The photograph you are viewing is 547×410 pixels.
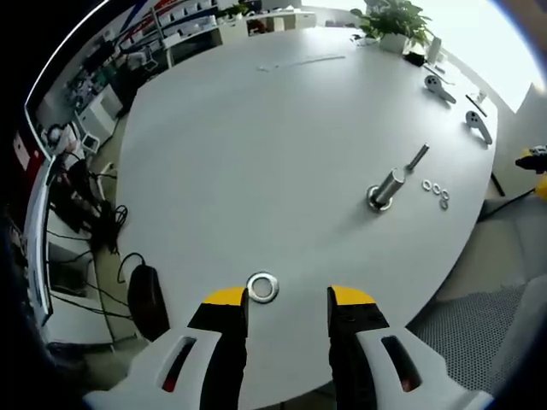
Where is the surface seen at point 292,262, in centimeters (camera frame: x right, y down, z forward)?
(0.8, 5.9, 19.3)

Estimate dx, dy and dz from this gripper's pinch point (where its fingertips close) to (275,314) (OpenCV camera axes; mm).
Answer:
(-8, 64, 46)

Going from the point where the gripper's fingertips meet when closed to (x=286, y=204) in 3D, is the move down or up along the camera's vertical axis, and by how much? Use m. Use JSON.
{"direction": "up", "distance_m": 0.055}

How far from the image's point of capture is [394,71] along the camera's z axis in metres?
0.389

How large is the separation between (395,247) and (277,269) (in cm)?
14.5

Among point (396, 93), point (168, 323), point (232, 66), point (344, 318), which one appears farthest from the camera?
point (232, 66)

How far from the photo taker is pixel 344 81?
0.337 metres

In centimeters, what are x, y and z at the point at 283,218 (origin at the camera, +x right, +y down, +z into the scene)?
(-0.2, 1.2, 21.4)

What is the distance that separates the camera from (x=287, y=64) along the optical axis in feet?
1.280

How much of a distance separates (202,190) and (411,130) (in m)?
0.388

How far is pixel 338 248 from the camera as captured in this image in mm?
196

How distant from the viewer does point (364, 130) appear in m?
0.266

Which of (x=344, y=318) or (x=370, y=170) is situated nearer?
(x=344, y=318)

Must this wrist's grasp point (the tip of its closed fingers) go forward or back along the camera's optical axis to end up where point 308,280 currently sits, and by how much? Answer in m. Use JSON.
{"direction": "forward", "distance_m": 0.059}

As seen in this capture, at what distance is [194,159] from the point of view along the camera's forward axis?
263 millimetres

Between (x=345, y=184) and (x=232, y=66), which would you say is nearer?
(x=345, y=184)

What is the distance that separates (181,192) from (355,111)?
13.08 inches

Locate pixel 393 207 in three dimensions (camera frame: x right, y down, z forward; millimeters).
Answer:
(144, -2, 210)

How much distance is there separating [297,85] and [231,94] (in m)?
0.148

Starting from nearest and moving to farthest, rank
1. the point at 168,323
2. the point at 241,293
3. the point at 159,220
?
the point at 241,293 → the point at 168,323 → the point at 159,220

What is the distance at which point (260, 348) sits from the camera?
155 mm

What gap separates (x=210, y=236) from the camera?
21.0 cm

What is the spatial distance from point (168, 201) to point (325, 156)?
243 mm

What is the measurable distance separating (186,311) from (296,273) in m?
0.145

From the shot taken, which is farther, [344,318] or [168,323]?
[168,323]

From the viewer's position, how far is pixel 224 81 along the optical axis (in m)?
0.372

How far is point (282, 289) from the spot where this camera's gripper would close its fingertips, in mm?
68
